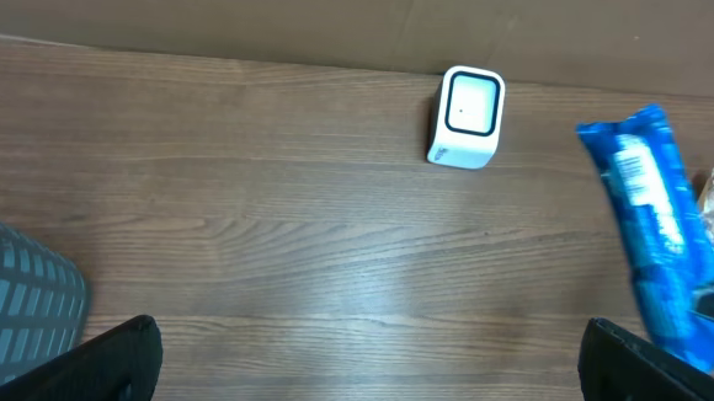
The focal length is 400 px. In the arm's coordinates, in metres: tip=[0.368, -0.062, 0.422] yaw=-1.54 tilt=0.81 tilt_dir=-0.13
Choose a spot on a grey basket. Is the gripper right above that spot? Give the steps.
Grey basket: at (28, 287)
Spot straight below the gripper: (307, 339)
Offset right in the image: about -0.239 m
Offset up in the image: about 0.038 m
Image right, in the arm's axes = (cos(yaw), sin(yaw)) = (cos(-1.54), sin(-1.54)) = (0.031, -1.000)
Image up, in the arm's axes = (-sin(yaw), cos(yaw)) = (1.000, 0.031)
Move = offset right * image right + offset up * image up = -0.239 * (0.031, -1.000) + 0.038 * (1.000, 0.031) = (0.031, 0.240) m
Target = tip + move = (0.368, -0.062) + (0.031, 0.240) = (0.399, 0.178) m
Length of the move = sqrt(0.031^2 + 0.240^2) = 0.242 m
Lined up (within 0.02 m)? 0.242 >= 0.02, so no
